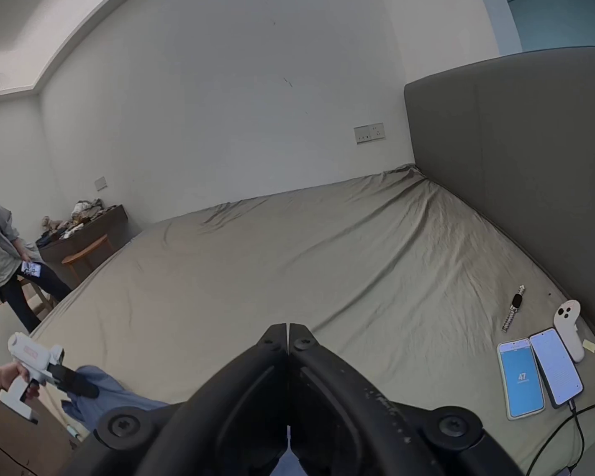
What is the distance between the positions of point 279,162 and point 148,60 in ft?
3.97

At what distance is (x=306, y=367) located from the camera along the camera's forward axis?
0.08 m

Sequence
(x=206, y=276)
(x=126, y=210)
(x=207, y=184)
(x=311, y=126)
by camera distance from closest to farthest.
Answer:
(x=206, y=276) → (x=311, y=126) → (x=207, y=184) → (x=126, y=210)

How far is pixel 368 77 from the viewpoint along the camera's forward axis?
109.7 centimetres

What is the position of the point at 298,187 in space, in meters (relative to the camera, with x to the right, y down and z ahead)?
(0.007, -0.315, 1.462)

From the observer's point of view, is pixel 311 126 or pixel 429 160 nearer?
pixel 429 160

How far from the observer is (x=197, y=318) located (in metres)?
0.60

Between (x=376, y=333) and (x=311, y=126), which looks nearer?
(x=376, y=333)

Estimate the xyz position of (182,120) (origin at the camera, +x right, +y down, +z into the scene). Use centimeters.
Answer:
(-75.3, -76.1, 131.0)

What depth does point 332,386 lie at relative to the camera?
66 mm

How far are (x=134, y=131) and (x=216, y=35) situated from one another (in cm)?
91.6

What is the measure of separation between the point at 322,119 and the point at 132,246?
4.807 feet

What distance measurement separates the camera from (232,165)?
143.2cm

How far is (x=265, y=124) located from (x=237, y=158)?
27.9 centimetres

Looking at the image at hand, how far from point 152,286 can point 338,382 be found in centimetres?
95.6

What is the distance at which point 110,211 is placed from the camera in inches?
61.16

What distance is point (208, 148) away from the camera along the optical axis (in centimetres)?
139.0

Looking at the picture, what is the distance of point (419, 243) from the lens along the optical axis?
0.65 meters

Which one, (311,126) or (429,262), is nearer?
(429,262)

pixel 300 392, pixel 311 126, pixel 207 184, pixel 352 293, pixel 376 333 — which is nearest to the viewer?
pixel 300 392

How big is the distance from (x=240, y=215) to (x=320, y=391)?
50.16 inches

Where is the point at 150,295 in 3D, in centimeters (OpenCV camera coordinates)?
(-54.0, 21.9, 75.9)

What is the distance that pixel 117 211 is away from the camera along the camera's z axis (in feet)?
5.35
